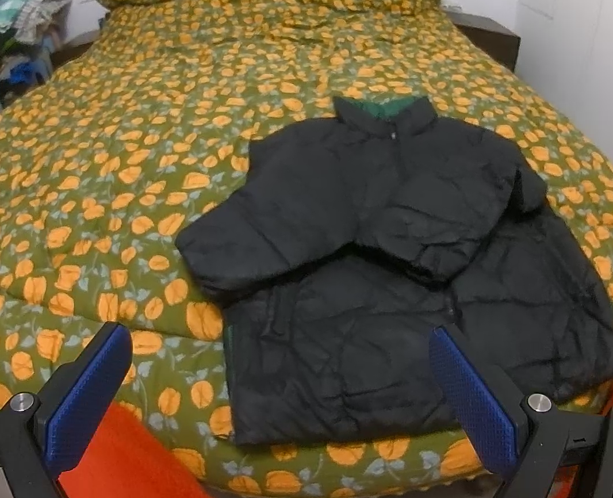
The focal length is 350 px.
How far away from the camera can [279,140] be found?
0.601 meters

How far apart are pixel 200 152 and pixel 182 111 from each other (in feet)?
0.651

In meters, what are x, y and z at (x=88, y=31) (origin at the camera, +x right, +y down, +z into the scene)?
(-1.292, -1.298, 1.534)

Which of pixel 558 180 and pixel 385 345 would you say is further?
pixel 558 180

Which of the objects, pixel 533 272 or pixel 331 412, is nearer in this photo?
pixel 331 412

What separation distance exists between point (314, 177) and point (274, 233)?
0.124 m

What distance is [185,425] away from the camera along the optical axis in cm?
31.4

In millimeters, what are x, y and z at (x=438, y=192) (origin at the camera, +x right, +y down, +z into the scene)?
(178, -73, 449)

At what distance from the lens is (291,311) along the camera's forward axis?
382 millimetres

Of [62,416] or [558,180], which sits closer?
[62,416]

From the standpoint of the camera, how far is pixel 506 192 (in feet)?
1.387

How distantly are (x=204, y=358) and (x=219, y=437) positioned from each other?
9.2 cm

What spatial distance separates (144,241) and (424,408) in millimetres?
410

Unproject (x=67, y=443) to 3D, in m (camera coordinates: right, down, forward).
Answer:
(-0.056, 0.049, 0.062)

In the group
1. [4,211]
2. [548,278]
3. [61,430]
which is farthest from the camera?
[4,211]

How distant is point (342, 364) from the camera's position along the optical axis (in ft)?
1.099

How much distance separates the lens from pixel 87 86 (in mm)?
884

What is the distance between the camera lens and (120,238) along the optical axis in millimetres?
465

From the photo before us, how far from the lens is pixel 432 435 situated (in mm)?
300

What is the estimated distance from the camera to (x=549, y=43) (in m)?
1.336

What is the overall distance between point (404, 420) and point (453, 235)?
0.727 feet

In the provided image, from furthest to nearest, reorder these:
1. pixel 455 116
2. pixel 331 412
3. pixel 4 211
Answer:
pixel 455 116, pixel 4 211, pixel 331 412

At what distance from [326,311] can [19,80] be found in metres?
1.983
